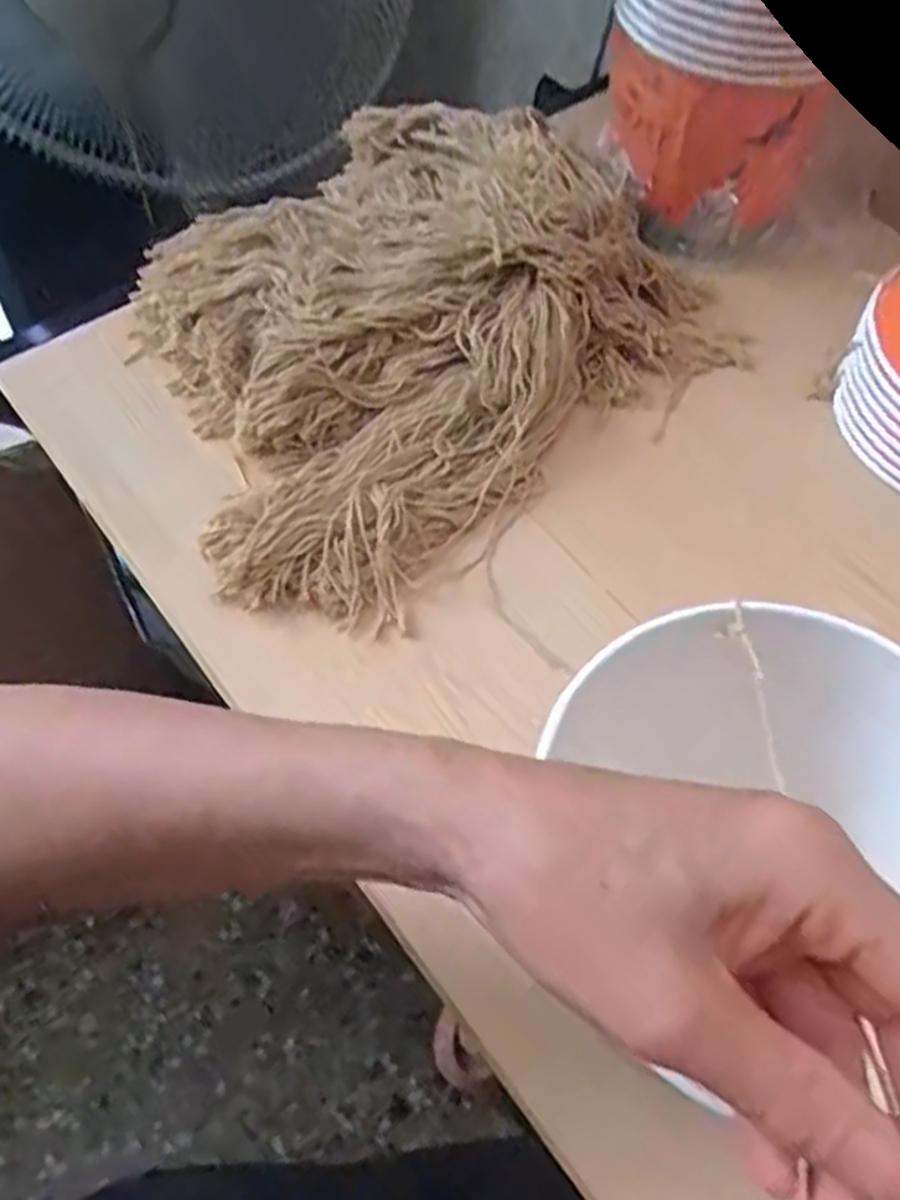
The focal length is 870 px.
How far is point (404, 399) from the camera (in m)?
0.49
